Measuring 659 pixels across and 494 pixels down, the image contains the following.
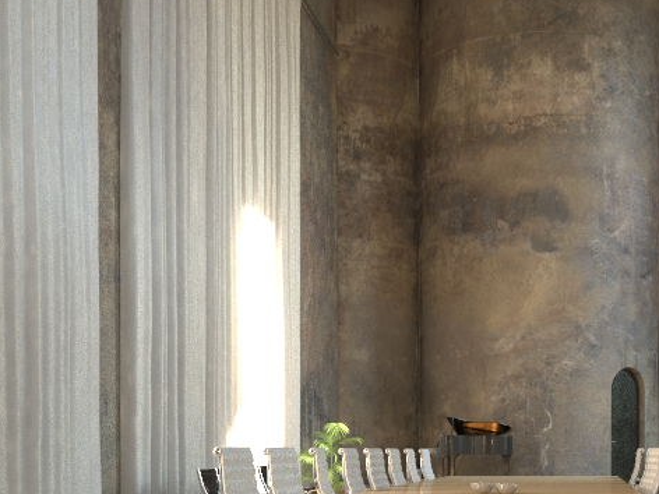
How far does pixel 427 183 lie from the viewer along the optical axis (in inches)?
1011

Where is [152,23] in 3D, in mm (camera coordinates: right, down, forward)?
(-1909, -2376, 14136)

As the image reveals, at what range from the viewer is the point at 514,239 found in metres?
23.9

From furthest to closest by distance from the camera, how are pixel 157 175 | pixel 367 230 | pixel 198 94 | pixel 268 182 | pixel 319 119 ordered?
pixel 367 230
pixel 319 119
pixel 268 182
pixel 198 94
pixel 157 175

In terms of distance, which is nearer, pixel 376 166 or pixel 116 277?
pixel 116 277

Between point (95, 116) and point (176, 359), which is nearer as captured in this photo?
point (95, 116)

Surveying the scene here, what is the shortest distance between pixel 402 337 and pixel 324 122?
460 cm

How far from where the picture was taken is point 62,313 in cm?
1110

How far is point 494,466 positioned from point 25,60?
14.9 meters

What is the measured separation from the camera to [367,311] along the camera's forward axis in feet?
81.3

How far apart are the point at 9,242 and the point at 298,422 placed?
10.4m

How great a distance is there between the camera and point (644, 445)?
23668 millimetres

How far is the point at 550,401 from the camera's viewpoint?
23191 mm

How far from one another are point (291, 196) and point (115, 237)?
7.37m

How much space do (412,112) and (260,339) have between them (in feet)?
32.6

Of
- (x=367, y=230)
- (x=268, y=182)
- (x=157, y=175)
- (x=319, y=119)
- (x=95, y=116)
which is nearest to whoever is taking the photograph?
(x=95, y=116)

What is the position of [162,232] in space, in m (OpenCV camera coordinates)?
(-1.83, -0.14, 13.81)

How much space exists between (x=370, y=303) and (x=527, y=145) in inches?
169

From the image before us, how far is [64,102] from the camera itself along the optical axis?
11538 millimetres

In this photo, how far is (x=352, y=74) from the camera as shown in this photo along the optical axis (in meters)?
25.4

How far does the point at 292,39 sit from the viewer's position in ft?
68.2

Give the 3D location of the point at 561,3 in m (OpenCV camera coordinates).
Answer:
(4.43, -4.54, 24.42)

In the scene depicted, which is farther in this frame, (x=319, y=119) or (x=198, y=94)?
(x=319, y=119)
